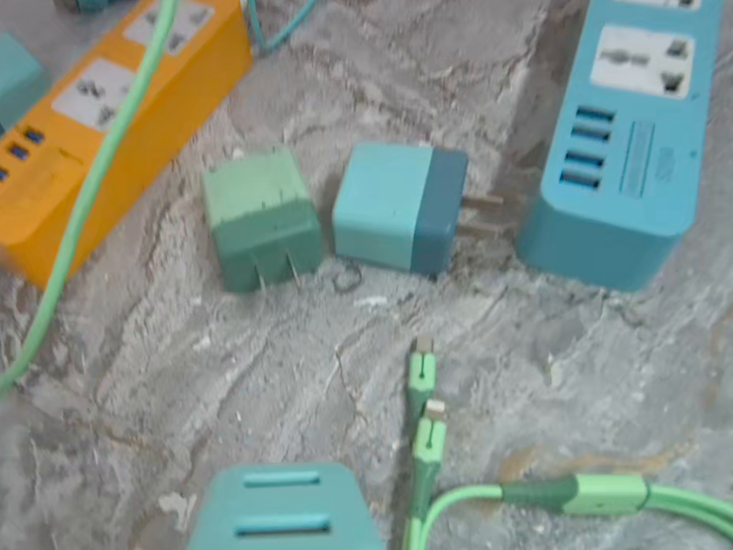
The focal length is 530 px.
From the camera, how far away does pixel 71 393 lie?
0.609ft

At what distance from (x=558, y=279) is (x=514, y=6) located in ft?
0.505

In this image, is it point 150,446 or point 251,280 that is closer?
point 150,446

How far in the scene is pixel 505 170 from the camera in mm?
245

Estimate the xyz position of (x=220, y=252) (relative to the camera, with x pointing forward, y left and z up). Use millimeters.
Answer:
(192, 55, 7)

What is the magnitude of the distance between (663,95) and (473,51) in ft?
0.308

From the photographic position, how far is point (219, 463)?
17.4 cm

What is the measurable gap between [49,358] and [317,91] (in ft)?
0.561

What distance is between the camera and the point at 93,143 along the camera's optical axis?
0.687 feet

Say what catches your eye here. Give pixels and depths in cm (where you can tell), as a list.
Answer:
- green cable (80, 213)
- orange power strip (104, 124): 21.5 cm

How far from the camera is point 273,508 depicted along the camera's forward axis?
2.65 inches

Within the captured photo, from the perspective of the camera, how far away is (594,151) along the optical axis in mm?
208

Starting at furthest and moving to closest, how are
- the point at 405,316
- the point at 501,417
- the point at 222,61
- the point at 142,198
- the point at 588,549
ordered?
1. the point at 222,61
2. the point at 142,198
3. the point at 405,316
4. the point at 501,417
5. the point at 588,549

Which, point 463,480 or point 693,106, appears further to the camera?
point 693,106

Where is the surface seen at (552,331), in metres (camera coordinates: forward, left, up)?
(0.204, -0.066, -0.021)

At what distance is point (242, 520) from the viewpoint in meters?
0.064

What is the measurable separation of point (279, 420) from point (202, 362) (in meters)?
0.038

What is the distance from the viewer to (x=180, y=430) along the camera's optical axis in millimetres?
180
